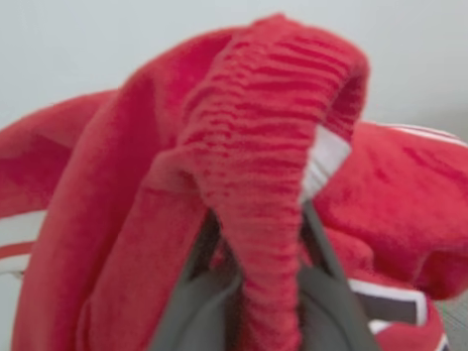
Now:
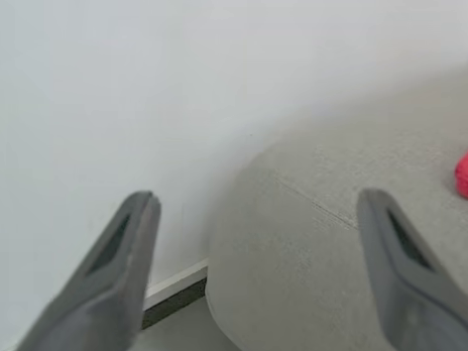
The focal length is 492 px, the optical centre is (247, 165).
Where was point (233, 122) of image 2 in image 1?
hidden
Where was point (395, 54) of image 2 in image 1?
[416, 90]
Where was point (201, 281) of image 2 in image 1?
hidden
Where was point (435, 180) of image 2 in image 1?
hidden
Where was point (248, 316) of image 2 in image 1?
hidden
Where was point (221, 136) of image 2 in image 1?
hidden
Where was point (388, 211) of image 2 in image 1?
moved
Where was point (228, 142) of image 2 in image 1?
hidden
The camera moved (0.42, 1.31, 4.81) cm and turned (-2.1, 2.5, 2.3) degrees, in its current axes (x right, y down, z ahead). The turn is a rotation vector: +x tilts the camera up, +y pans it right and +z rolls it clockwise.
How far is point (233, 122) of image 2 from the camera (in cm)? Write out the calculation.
Same point in image 1: hidden, so can't triangulate
Estimated depth ≈ 69.5 cm
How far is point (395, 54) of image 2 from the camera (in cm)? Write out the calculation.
Same point in image 1: (416, 90)
Lens distortion: small
With the camera's turn undone = (416, 90) rotated by (2.1, -2.5, -2.3) degrees = (390, 66)
Parallax in y = 66 - 54 = 12 px
Pixels from centre = 66 - 165 = -99 px
Depth = (focal length · move down - pixels from centre · move ahead) / parallax = (492 · 1.31 - (-99) · 4.81) / 12 = (644.52 - (-476.19)) / 12 = 1120.71 / 12 = 93.4 cm
